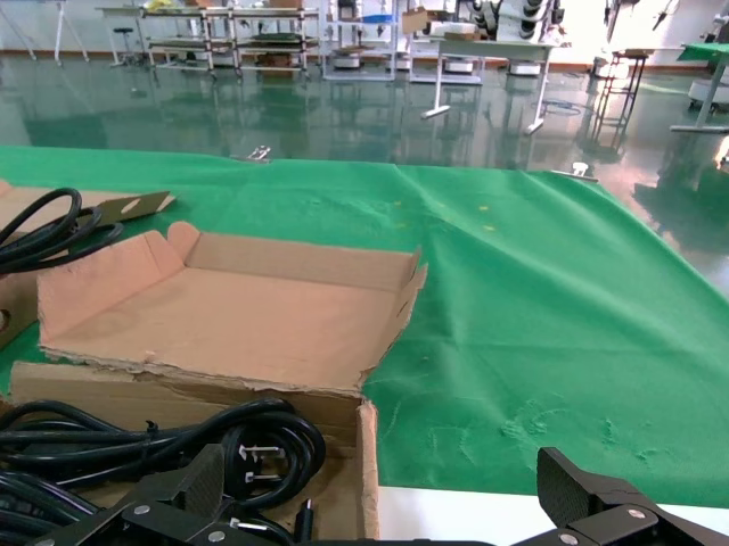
**Question:** Depth ordering question: the wall at x=367, y=466 in front of the spot at x=23, y=215 relative to the camera? (yes/no)
**Answer:** yes

**Question:** please estimate depth for the spot at x=663, y=130
**Answer:** 346.4 cm

**Question:** Distance from the spot at x=49, y=152 to the spot at x=351, y=98?
**Answer:** 374.8 cm

